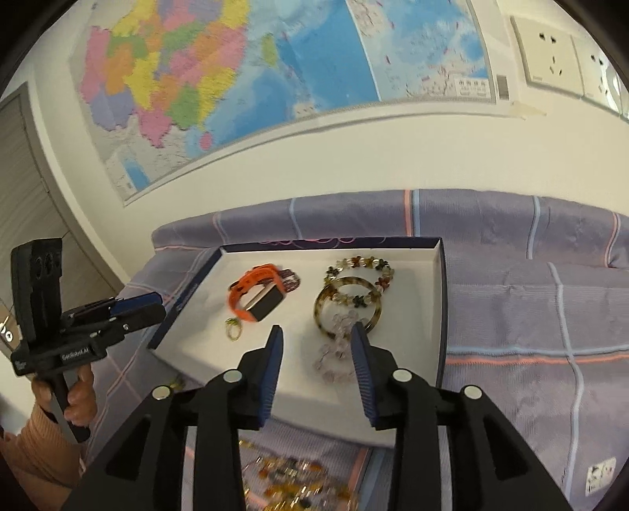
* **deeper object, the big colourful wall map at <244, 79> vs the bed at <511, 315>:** the big colourful wall map
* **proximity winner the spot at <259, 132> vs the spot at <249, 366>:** the spot at <249, 366>
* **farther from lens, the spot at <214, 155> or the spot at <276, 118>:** the spot at <214, 155>
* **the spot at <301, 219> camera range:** 34.0 centimetres
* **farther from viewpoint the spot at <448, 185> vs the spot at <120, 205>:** the spot at <120, 205>
